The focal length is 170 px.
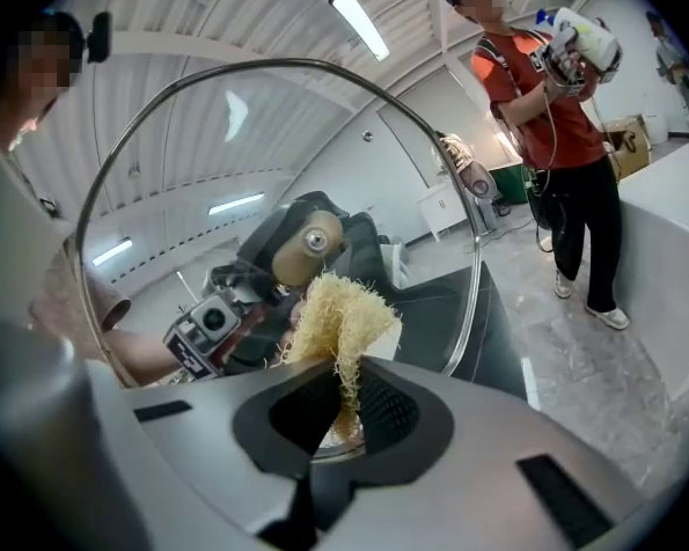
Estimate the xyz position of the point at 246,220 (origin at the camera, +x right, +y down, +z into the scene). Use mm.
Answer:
(-2833, -1560, 4532)

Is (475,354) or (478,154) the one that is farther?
(478,154)

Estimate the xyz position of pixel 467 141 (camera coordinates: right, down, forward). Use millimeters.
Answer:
(2097, -2298, 2143)

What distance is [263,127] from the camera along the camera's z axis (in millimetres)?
1942

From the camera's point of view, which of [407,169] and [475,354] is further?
[407,169]

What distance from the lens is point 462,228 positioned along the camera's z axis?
243.3 cm

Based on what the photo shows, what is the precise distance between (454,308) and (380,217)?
11.356ft

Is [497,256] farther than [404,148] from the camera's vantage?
No

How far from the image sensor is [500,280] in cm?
114.5

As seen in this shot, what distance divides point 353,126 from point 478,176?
2.60m

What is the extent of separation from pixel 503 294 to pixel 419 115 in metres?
3.23

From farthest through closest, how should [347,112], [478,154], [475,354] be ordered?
[347,112] > [478,154] > [475,354]

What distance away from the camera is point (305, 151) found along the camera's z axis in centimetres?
325.2

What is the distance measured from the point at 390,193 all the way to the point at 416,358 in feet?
11.39

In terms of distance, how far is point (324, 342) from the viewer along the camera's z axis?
10.8 cm

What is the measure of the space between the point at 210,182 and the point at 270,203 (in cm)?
234.1

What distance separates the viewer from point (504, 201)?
1.98m

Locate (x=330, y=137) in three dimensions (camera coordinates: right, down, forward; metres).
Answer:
(-0.297, -2.741, 2.907)

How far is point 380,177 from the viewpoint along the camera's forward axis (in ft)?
10.13

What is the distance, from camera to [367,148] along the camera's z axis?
9.527 feet

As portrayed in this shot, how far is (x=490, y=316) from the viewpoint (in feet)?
0.70

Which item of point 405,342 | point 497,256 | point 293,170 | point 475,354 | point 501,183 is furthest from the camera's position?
point 293,170

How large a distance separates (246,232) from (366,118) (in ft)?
13.42
